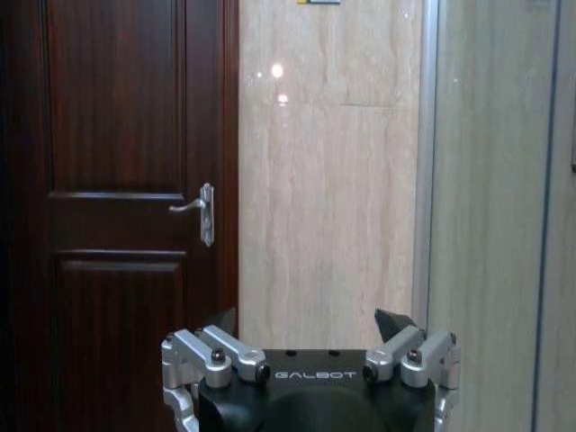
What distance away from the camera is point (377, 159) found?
0.842 metres

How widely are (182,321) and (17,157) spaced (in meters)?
0.650

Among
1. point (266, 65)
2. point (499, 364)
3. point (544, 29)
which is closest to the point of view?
point (544, 29)

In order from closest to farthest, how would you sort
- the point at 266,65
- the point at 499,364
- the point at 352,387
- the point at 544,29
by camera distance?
the point at 352,387 → the point at 544,29 → the point at 499,364 → the point at 266,65

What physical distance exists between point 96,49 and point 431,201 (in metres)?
1.078

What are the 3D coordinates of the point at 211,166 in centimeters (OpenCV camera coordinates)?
(-25.6, -12.6, 92.9)

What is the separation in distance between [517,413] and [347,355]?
55.9 cm

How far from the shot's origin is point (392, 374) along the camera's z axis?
13.0 cm

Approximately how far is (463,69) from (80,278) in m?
1.225

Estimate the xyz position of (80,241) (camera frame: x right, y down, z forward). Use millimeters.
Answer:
(-683, 54, 936)

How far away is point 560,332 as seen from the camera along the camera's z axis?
1.436 ft

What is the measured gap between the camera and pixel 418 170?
83.8cm

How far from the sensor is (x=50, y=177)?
926mm

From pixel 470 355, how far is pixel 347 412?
0.681m

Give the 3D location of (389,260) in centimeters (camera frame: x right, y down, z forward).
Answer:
(28.8, 9.0, 85.6)

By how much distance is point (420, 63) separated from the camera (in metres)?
0.831

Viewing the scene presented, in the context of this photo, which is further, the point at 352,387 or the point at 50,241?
the point at 50,241

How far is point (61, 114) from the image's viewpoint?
0.919m

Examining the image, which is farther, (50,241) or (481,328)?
(50,241)

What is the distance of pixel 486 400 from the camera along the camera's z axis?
0.585 meters

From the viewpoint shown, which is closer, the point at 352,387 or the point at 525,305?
the point at 352,387

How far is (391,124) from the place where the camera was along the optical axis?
839mm

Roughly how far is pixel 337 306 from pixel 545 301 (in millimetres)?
490
